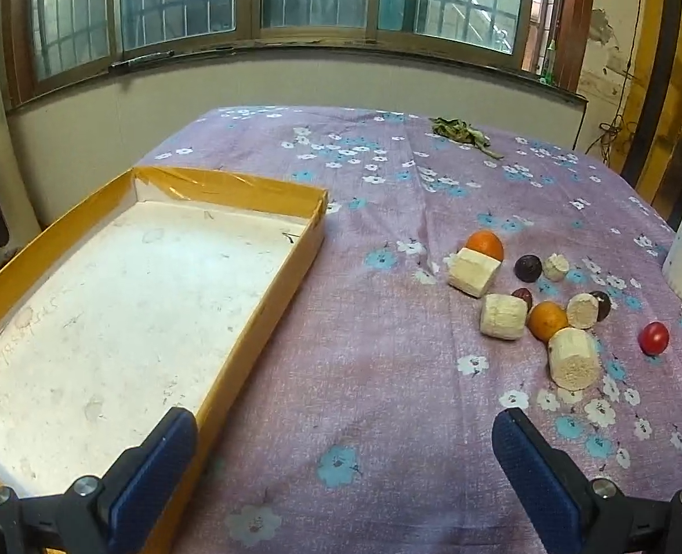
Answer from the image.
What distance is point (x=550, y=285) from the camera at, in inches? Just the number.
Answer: 11.2
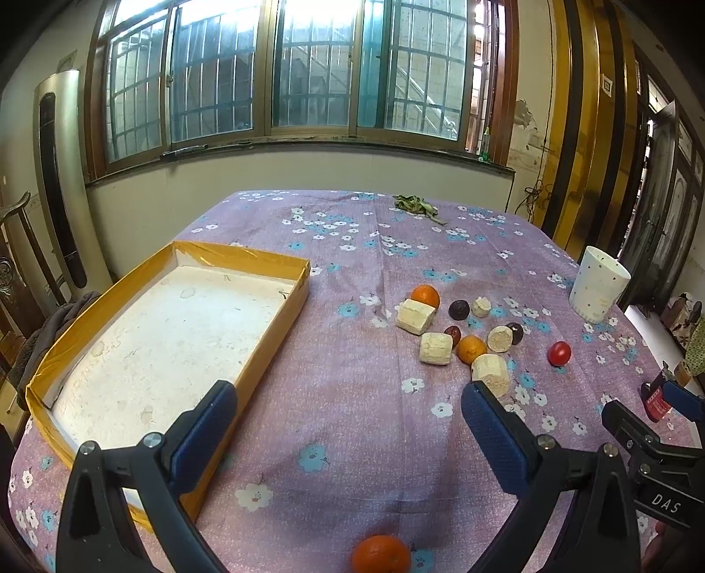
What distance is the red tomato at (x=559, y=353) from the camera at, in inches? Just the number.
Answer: 9.3
